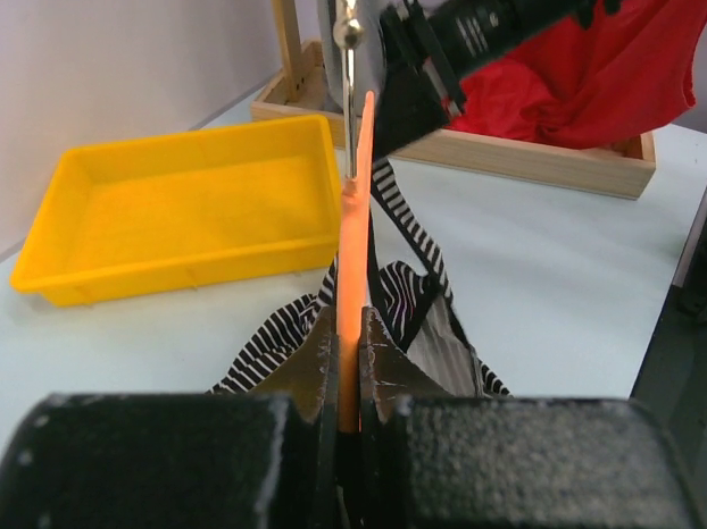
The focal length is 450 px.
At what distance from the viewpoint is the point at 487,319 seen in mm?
487

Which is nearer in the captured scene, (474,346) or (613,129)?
(474,346)

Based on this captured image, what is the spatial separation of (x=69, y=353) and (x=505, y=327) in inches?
18.77

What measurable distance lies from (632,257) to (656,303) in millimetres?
67

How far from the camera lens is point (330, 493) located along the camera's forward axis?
6.5cm

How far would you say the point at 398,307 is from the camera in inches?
18.84

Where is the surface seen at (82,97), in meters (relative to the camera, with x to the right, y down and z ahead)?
(-0.371, -0.229, 0.605)

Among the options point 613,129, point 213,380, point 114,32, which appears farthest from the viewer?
point 114,32

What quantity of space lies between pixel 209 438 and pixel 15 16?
0.681 m

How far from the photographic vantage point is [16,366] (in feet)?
1.565

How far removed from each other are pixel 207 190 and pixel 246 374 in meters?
0.306

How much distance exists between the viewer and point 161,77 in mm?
687

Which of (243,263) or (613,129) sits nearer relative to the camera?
(243,263)

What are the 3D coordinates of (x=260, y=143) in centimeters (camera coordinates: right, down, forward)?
(-13.6, -17.8, 65.3)

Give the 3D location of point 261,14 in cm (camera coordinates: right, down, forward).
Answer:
(-16.4, -45.0, 79.3)

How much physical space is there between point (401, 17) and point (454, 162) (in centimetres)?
32.6

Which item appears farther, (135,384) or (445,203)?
(445,203)

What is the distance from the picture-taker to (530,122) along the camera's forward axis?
639 millimetres

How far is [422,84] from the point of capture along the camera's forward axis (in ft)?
1.177

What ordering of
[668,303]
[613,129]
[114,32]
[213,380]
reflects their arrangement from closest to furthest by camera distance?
[213,380]
[668,303]
[613,129]
[114,32]

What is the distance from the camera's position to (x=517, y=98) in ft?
2.129

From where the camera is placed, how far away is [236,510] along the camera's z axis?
0.030 m

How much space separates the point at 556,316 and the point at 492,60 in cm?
28.4
